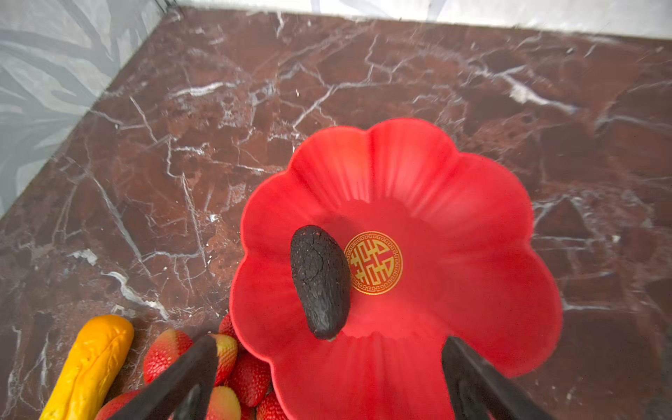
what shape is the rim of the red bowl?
scalloped, like a flower
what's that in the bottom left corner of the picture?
it's a shiny, elongated yellow-orange object with a rounded end, next to some strawberries.
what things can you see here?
red bowl, dark oblong object, strawberries, yellow object, marbled surface
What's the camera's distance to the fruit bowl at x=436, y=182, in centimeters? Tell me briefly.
23.1cm from the camera.
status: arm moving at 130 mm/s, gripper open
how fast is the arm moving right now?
130 mm/s
